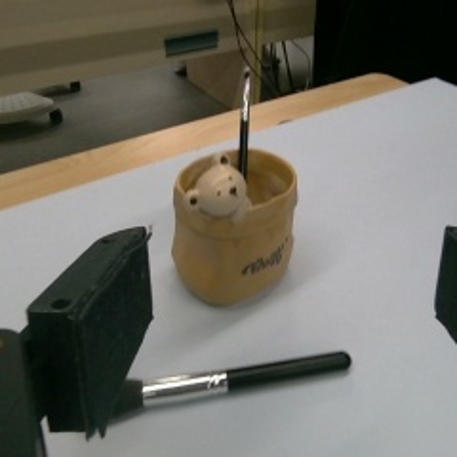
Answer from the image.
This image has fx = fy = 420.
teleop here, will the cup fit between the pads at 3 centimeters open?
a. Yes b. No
b. No
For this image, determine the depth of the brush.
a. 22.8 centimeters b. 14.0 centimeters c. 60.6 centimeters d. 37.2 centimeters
a. 22.8 centimeters
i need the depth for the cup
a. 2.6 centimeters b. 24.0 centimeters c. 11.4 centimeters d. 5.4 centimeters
b. 24.0 centimeters
